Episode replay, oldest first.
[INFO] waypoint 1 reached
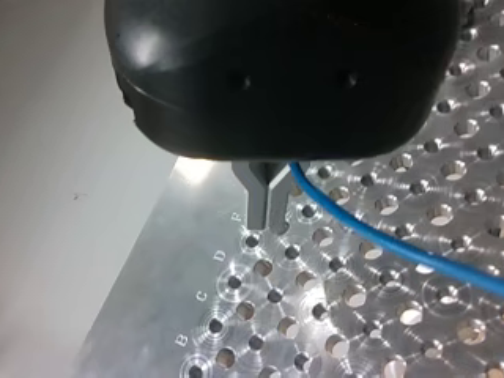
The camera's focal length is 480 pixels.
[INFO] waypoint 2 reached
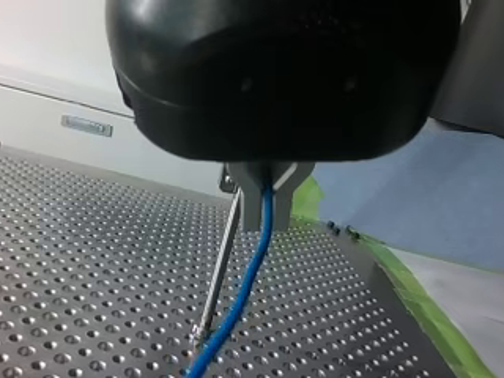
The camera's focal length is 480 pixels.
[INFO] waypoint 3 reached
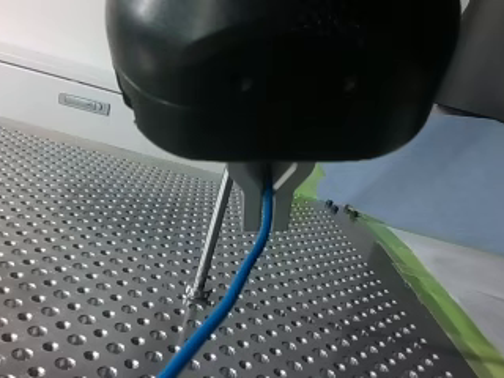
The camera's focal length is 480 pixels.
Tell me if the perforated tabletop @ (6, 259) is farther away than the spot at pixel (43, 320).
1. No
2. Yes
2
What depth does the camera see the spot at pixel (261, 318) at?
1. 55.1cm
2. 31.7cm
2
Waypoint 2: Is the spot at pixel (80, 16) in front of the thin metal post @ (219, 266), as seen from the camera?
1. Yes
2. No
2
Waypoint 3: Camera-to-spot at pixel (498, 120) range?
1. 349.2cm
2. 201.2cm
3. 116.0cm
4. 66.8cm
3
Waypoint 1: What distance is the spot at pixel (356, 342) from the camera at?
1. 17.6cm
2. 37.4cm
1
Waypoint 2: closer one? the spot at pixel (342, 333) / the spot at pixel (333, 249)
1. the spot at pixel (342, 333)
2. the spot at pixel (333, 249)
1
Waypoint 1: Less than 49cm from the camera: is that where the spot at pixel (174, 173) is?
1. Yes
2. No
1
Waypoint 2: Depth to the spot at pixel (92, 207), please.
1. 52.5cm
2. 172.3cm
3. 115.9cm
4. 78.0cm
1
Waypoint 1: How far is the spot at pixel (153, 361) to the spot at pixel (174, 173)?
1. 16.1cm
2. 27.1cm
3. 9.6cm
3
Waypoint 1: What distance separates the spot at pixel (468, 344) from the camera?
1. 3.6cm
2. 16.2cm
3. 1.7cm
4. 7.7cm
2
